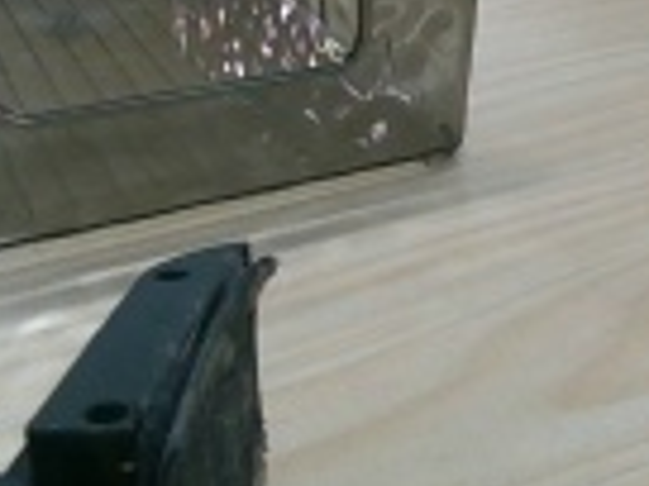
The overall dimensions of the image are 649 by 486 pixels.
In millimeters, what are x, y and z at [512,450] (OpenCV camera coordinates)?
(35, 38, 188)

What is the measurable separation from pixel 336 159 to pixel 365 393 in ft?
0.276

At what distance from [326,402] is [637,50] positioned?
0.232 metres

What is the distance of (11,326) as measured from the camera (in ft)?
0.724

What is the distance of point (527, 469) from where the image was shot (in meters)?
0.184

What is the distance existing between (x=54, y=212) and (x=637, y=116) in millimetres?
182

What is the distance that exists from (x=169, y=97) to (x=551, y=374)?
0.352 ft

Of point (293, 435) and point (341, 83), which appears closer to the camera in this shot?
point (293, 435)

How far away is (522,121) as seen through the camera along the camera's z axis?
31.6 centimetres

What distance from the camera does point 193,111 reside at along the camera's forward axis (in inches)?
9.53

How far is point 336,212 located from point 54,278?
7.0cm

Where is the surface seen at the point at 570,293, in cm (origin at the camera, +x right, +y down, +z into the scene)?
(5.7, 1.1, 23.3)

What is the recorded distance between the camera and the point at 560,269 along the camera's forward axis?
242 millimetres

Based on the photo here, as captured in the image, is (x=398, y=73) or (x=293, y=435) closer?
(x=293, y=435)

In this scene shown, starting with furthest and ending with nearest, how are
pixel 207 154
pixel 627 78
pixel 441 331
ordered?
pixel 627 78 → pixel 207 154 → pixel 441 331

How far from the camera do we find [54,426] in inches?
2.80

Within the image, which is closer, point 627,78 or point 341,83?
point 341,83

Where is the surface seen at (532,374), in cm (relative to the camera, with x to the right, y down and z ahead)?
(4.3, 2.7, 20.8)

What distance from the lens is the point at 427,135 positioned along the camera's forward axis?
27.6 centimetres

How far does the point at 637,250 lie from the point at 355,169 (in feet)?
0.252

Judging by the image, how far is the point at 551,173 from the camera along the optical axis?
28.5 centimetres

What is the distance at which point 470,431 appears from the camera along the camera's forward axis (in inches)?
7.58

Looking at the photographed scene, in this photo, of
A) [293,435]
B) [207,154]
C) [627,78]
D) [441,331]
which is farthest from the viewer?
[627,78]
